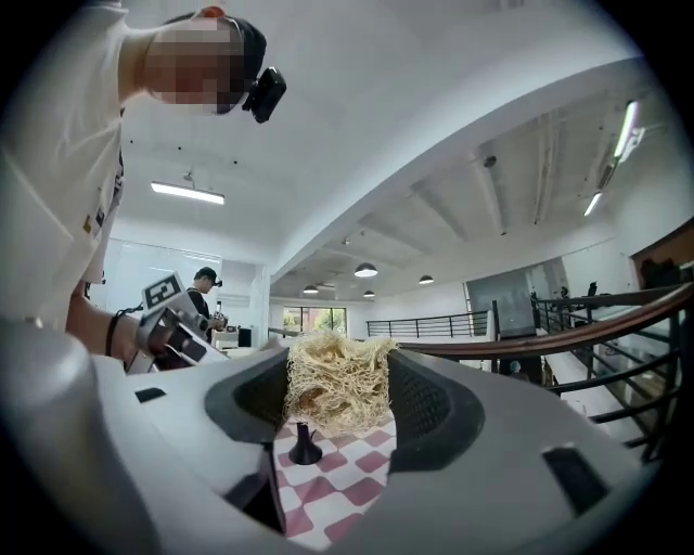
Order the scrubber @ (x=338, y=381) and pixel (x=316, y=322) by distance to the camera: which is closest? The scrubber @ (x=338, y=381).
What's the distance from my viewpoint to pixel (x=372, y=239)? 448.3 centimetres.
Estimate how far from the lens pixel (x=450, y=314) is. 500.5 centimetres.
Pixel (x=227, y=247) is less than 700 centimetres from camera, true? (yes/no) Yes.
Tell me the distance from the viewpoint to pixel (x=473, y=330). 439.4 centimetres.
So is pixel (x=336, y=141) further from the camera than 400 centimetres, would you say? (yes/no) No.
